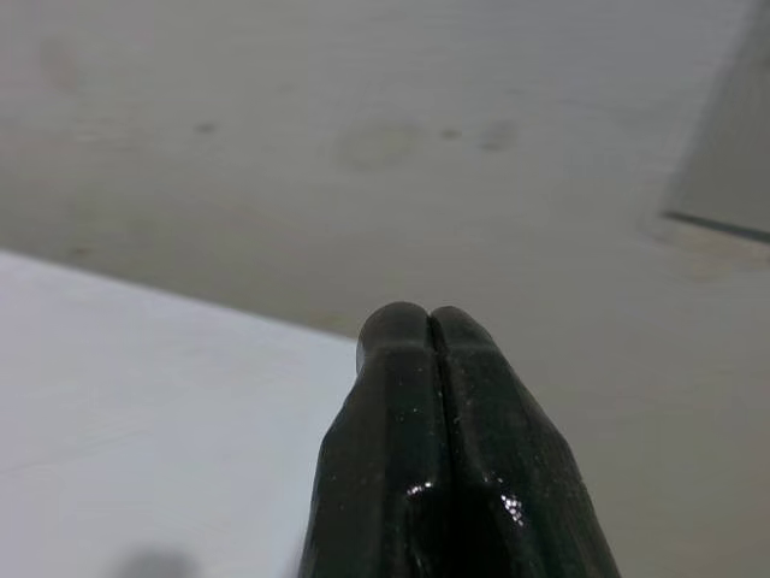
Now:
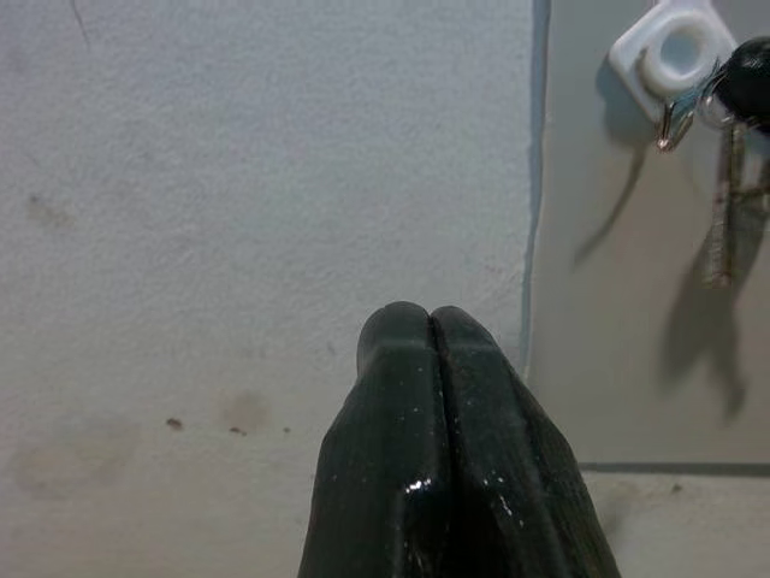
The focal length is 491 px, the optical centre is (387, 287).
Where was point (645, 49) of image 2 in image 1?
out of view
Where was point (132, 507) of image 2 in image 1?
[406, 184]
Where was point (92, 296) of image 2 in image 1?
[434, 30]
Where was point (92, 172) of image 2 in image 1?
out of view
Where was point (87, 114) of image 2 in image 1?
out of view
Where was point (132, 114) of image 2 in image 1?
out of view
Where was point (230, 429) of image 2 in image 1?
[487, 142]
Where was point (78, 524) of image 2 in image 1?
[370, 188]
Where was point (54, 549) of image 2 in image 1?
[350, 202]
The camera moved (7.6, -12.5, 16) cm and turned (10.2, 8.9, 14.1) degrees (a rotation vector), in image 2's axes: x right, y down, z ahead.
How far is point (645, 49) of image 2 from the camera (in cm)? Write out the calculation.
In image 1: out of view, so can't triangulate
Estimated depth ≈ 19.0 cm
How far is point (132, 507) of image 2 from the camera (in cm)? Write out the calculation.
In image 1: (406, 184)
Lens distortion: small
With the camera's turn undone = (406, 184) rotated by (-10.2, -8.9, -14.1) degrees = (316, 279)
Parallax in y = 279 − 507 = -228 px
Pixels from centre = 279 − 287 = -8 px
Depth = (focal length × move down − pixels from centre × move ahead) ÷ parallax = (491 × (-12.5) − (-8) × 16) ÷ (-228) = (-6137.5 − (-128)) ÷ (-228) = -6009.5 ÷ (-228) = 26.4 cm
